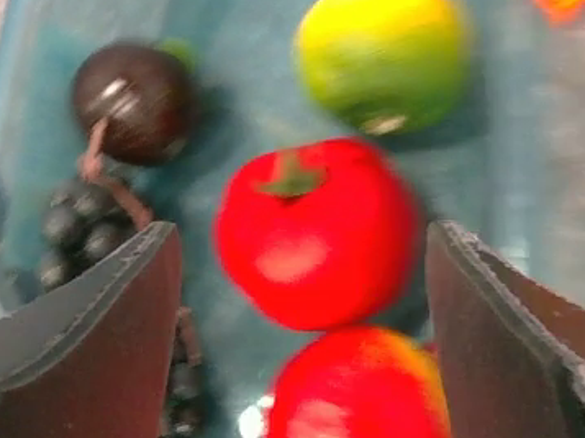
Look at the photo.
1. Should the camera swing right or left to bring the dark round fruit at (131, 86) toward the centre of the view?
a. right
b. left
b. left
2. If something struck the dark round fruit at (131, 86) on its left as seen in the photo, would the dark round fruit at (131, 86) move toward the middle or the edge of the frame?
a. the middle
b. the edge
a. the middle
